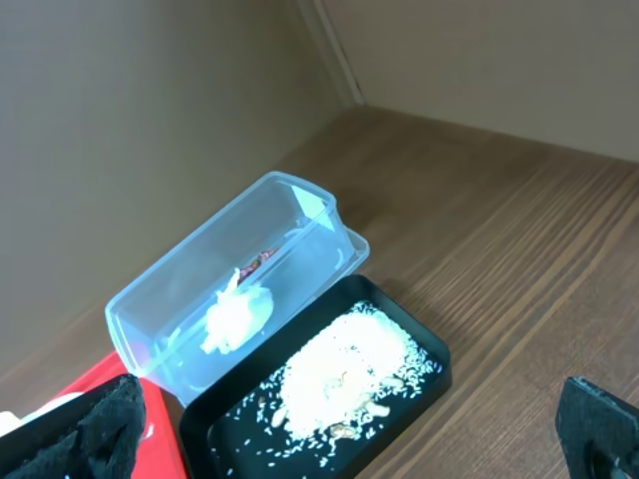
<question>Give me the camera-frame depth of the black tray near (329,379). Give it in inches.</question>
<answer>The distance from the camera to the black tray near (329,379) is 18.7 in.</answer>
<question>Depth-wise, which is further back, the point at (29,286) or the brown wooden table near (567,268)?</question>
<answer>Of the point at (29,286) and the brown wooden table near (567,268), the more distant from the viewpoint is the point at (29,286).</answer>
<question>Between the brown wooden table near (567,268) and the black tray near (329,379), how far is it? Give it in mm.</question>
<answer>The 3D distance between the black tray near (329,379) and the brown wooden table near (567,268) comes to 284 mm.</answer>
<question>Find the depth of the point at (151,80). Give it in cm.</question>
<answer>The point at (151,80) is at a depth of 75.9 cm.</answer>
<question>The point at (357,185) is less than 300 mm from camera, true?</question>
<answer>No.</answer>
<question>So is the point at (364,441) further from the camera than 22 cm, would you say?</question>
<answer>Yes.</answer>
